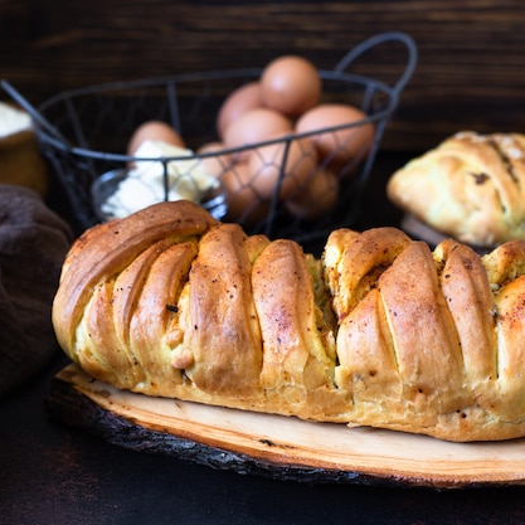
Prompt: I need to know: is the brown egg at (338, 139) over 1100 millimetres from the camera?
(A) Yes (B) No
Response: (B) No

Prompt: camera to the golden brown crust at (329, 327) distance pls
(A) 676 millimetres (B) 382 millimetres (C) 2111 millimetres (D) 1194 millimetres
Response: (A) 676 millimetres

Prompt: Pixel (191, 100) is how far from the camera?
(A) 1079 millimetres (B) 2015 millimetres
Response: (A) 1079 millimetres

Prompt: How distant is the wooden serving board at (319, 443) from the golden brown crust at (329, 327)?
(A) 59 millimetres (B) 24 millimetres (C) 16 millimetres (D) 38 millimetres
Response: (A) 59 millimetres

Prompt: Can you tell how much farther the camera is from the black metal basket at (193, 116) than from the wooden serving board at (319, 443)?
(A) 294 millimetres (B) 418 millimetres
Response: (B) 418 millimetres

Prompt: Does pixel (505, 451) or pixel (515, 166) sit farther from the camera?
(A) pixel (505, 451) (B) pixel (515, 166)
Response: (B) pixel (515, 166)

